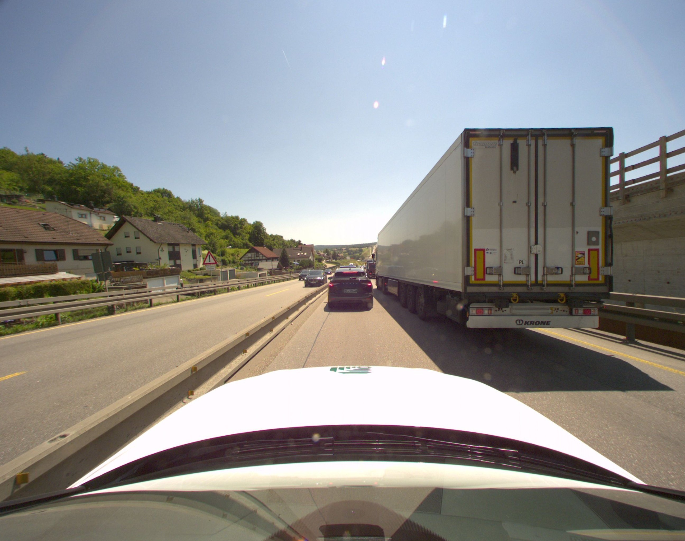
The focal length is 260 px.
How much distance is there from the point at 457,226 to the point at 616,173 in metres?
2.61

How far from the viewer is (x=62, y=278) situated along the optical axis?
25.0m

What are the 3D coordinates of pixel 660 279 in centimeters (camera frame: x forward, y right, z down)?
(857, 1049, 35)

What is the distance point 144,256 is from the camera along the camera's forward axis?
4663 centimetres

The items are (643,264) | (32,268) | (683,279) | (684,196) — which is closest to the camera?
(684,196)

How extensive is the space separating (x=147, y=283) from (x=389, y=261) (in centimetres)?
3808

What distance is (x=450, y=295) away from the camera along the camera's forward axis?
6304mm

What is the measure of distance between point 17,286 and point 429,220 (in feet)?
122

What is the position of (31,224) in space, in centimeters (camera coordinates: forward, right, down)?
(2673, -3290, -459)

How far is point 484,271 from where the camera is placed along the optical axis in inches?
167

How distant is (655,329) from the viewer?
5494 millimetres

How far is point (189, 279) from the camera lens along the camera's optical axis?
4631cm

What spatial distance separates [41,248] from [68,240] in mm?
2483

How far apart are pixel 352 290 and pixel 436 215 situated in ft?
14.7

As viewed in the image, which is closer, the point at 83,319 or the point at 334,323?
the point at 334,323

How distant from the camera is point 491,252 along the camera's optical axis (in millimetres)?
4193

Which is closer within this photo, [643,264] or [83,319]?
[643,264]

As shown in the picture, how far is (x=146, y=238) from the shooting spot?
4524 cm

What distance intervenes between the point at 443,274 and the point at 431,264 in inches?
33.9

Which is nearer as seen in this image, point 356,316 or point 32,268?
point 356,316

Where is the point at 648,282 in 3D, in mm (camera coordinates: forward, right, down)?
(8926, 10488, 456)

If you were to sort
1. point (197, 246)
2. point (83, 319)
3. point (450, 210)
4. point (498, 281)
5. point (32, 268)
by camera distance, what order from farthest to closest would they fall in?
point (197, 246) → point (32, 268) → point (83, 319) → point (450, 210) → point (498, 281)

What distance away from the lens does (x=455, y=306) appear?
5575 millimetres
